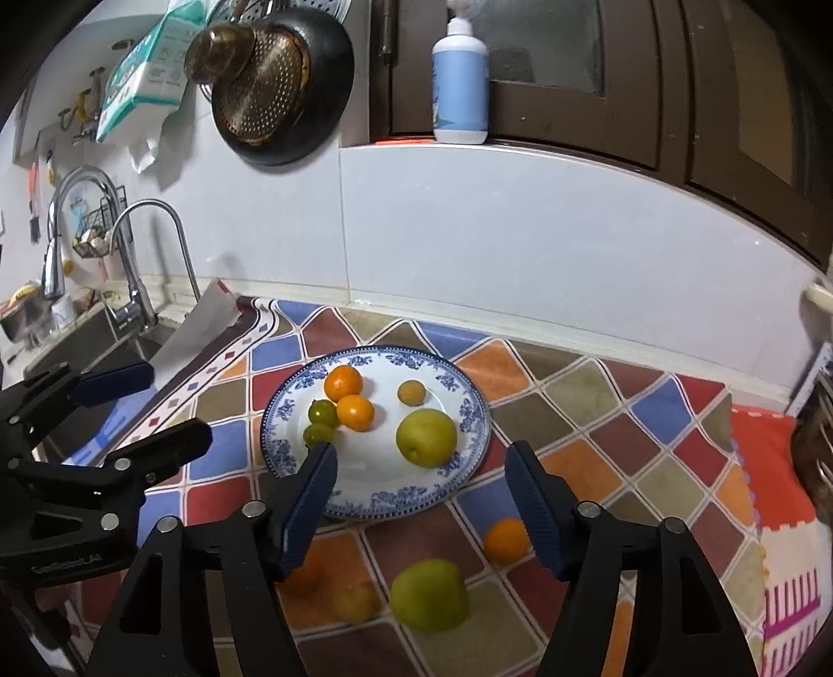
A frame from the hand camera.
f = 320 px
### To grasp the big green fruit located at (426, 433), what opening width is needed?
48 mm

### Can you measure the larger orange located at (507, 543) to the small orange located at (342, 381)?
206 mm

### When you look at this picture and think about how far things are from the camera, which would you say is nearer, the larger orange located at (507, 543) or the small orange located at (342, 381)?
the larger orange

